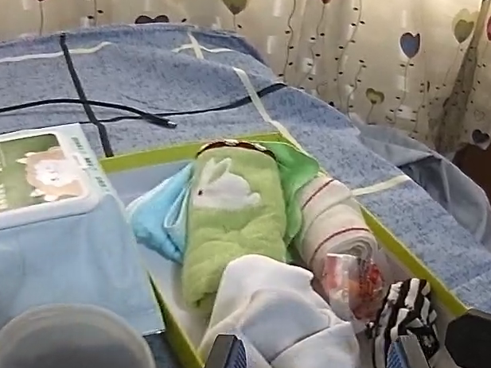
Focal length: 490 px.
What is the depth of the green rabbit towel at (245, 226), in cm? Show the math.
Actual size ≈ 5.9 cm
Opposite edges: (187, 222), (287, 230)
Apparent size = √((287 - 187)² + (230 - 222)²) = 100 px
Distance = focal length × actual size / apparent size = 490 × 5.9 / 100 = 28.9 cm
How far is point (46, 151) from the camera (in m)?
0.247
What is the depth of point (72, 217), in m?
0.213
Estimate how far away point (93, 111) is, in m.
0.412
